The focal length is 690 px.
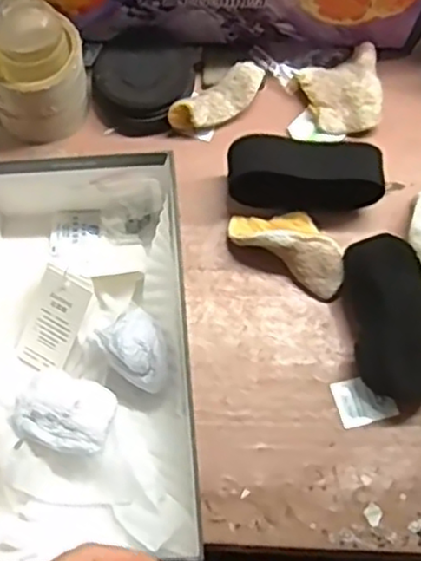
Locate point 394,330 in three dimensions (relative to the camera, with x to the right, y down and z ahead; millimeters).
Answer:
(135, 38, 536)

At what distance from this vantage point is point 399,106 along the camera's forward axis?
670 mm

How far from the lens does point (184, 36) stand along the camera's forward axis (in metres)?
0.661

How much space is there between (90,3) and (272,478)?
0.443 m

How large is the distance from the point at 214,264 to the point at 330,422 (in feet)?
0.525

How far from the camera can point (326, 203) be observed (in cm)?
60.5

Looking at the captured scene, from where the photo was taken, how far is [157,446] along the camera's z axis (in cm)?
50.5

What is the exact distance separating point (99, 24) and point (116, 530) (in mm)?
448

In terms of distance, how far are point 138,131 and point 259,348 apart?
23.1cm

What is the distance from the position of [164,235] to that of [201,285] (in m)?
0.068

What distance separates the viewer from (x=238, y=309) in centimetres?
58.6

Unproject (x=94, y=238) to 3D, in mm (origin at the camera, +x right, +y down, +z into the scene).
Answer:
(-103, -36, 592)

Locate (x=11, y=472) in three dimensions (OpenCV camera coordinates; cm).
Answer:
(-14.0, 13.4, 46.7)

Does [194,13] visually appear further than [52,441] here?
Yes

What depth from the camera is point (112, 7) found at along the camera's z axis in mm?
619

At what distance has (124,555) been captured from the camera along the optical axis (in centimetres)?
34.6

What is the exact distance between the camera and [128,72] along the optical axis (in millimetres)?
610

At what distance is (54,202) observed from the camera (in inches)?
22.82

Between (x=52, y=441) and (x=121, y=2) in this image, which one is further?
(x=121, y=2)

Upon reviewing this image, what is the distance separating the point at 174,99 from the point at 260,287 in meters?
0.188
